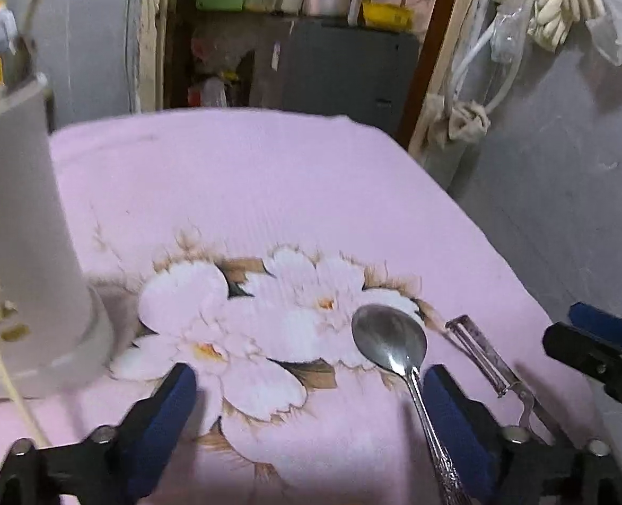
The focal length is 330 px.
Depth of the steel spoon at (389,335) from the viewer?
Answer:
17.3 centimetres
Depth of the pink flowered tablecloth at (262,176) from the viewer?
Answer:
27.5 centimetres
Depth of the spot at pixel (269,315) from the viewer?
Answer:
16.8 centimetres
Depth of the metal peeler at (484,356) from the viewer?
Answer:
16.3 centimetres
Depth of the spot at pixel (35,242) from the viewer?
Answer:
8.1 centimetres
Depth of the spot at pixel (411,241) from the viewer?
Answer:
25.3 centimetres
